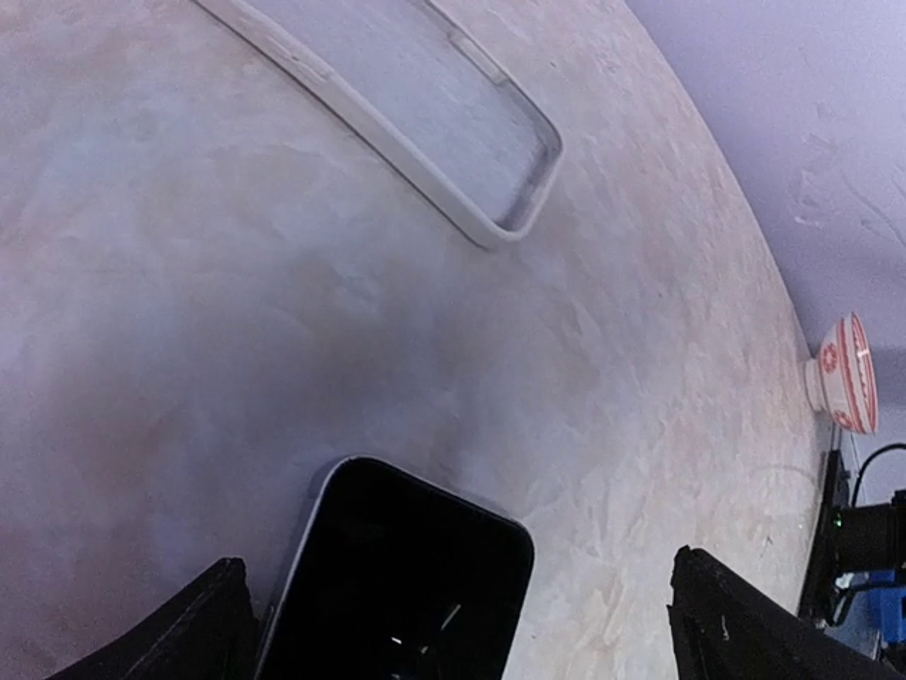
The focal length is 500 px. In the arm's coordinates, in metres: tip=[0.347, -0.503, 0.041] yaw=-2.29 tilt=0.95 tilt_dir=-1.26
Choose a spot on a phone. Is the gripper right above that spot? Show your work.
Phone: at (404, 587)
Spot straight below the gripper: (402, 574)
Gap right in the picture ≈ 0.000 m
Gap up in the picture ≈ -0.004 m
Picture right, in the arm's axes = (cos(yaw), sin(yaw)) = (cos(-2.29), sin(-2.29)) = (-0.659, -0.752)
Picture up, in the arm's axes = (-sin(yaw), cos(yaw)) = (0.752, -0.659)
Move = gap right × picture right + gap up × picture up = 0.000 × (-0.659, -0.752) + (-0.004) × (0.752, -0.659) = (-0.003, 0.003) m
New position = tip + move = (0.347, -0.503) + (-0.003, 0.003) = (0.344, -0.500) m
Distance to move = √((-0.003)² + 0.003²) = 0.004 m
Lined up (within 0.02 m)? 0.004 < 0.02, so yes
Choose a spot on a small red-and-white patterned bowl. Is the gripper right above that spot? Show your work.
Small red-and-white patterned bowl: at (841, 388)
Spot straight below the gripper: (402, 574)
Gap right in the picture ≈ 0.394 m
Gap up in the picture ≈ 0.078 m
Picture right, in the arm's axes = (cos(yaw), sin(yaw)) = (cos(-2.29), sin(-2.29)) = (-0.659, -0.752)
Picture up, in the arm's axes = (-sin(yaw), cos(yaw)) = (0.752, -0.659)
Move = gap right × picture right + gap up × picture up = 0.394 × (-0.659, -0.752) + 0.078 × (0.752, -0.659) = (-0.201, -0.348) m
New position = tip + move = (0.347, -0.503) + (-0.201, -0.348) = (0.146, -0.851) m
Distance to move = √((-0.201)² + (-0.348)²) = 0.402 m
Lined up (within 0.02 m)? 0.402 ≥ 0.02, so no
